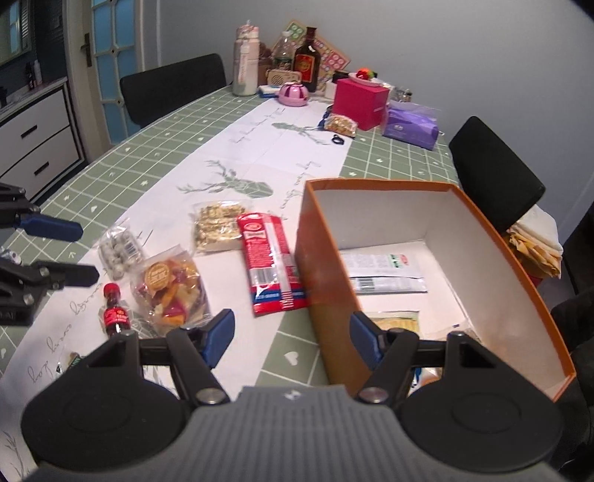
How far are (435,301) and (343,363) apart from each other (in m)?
0.189

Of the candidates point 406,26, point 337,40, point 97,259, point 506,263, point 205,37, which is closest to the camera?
point 506,263

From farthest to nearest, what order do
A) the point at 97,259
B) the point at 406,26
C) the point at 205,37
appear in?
the point at 205,37
the point at 406,26
the point at 97,259

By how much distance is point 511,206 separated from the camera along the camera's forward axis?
459 millimetres

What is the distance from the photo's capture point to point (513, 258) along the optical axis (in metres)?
0.237

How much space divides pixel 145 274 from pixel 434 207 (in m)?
0.369

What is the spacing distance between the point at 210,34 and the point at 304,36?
0.399 m

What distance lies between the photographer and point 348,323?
0.647 ft

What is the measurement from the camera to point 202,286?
0.878 feet

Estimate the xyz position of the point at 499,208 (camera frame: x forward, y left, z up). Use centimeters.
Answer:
(49.6, -46.5, 9.2)

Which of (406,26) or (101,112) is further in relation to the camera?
(101,112)

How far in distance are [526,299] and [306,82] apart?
0.939 m

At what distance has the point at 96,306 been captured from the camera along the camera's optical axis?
0.882ft

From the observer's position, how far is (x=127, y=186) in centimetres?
42.5

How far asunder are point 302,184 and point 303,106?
435mm

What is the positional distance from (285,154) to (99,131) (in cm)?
184.5

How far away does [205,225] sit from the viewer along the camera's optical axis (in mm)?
348

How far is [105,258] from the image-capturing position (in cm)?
30.3

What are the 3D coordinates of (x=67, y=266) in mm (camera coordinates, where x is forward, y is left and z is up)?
(138, 149, -11)

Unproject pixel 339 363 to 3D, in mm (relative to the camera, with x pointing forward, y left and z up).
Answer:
(219, -39, -97)

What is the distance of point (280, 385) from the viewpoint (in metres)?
0.245

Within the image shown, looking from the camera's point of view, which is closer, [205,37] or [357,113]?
[357,113]

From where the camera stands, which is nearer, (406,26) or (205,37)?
(406,26)
